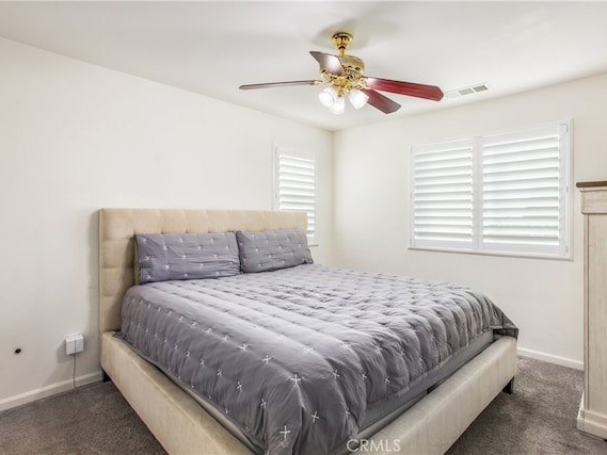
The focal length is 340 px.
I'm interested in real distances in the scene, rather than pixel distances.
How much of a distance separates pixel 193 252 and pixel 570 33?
316 centimetres

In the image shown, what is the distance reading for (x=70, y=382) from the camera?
2638 mm

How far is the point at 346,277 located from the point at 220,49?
6.65 ft

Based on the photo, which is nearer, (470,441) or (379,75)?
(470,441)

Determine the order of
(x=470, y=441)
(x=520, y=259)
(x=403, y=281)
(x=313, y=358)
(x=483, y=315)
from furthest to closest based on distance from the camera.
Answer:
(x=520, y=259) > (x=403, y=281) > (x=483, y=315) > (x=470, y=441) > (x=313, y=358)

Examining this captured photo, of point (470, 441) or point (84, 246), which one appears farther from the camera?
point (84, 246)

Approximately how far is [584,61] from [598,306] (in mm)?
1875

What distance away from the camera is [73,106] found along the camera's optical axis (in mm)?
2688

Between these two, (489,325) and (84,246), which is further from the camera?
(84,246)

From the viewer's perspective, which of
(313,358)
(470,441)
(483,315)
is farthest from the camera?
(483,315)

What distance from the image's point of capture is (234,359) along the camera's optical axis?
142 centimetres

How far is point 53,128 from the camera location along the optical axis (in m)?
2.60

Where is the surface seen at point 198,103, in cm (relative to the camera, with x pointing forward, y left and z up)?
(343, 103, 123)

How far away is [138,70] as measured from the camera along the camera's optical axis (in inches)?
113

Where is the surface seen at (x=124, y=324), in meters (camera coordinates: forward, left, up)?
(2.56, 1.32, -0.72)

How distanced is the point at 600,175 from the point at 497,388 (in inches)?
79.0

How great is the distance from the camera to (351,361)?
1.34 metres

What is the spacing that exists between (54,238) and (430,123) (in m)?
3.72

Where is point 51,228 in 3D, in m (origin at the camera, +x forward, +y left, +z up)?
(2.59, 1.85, -0.01)

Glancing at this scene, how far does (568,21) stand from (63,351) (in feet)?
13.5

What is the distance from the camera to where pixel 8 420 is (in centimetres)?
225

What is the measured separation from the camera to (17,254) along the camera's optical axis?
245 centimetres

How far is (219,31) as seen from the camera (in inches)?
88.1
